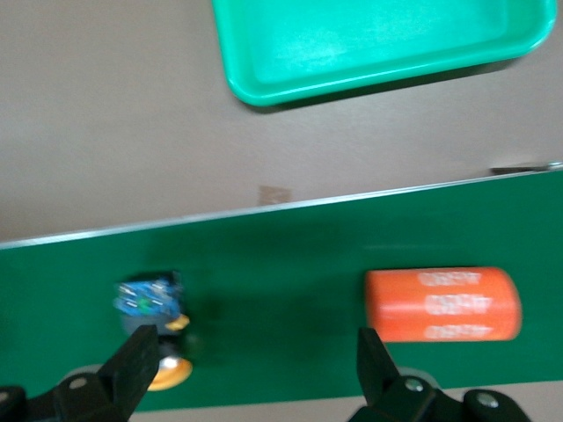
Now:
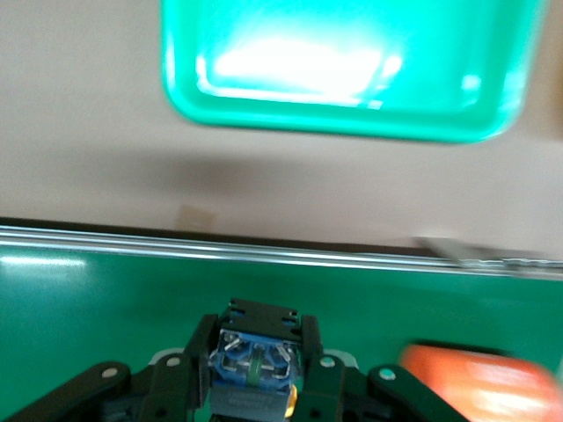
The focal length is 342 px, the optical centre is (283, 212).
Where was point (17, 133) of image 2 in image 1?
[122, 156]
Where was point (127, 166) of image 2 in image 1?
[209, 163]
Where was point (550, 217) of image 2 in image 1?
out of view
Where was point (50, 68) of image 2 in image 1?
[140, 98]
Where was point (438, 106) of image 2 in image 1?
[477, 36]
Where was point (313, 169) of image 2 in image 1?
[371, 126]
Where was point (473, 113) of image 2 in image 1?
[515, 31]
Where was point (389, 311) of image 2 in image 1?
[481, 227]
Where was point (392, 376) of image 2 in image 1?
on the gripper
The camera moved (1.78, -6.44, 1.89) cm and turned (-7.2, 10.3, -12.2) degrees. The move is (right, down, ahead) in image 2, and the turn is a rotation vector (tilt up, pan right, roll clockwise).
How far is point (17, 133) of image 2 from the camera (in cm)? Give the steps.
Match in image 1: (122, 156)
Lens distortion: small
Corrected for the turn = (122, 156) rotated by (7.2, -10.3, 12.2) degrees = (55, 57)
Shift in y = 57 − 133 = -76 px
Pixels from centre = 57 − 212 = -155 px
Depth = (focal length × move down − pixels from centre × move ahead) / shift = (342 × (-6.44) − (-155) × 1.89) / (-76) = (-2202.48 − (-292.95)) / (-76) = -1909.53 / (-76) = 25.1 cm
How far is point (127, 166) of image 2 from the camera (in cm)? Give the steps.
Match in image 1: (209, 163)
Lens distortion: small
Corrected for the turn = (209, 163) rotated by (7.2, -10.3, 12.2) degrees = (157, 91)
Shift in y = 91 − 166 = -75 px
Pixels from centre = 91 − 212 = -121 px
Depth = (focal length × move down − pixels from centre × move ahead) / shift = (342 × (-6.44) − (-121) × 1.89) / (-75) = (-2202.48 − (-228.69)) / (-75) = -1973.79 / (-75) = 26.3 cm
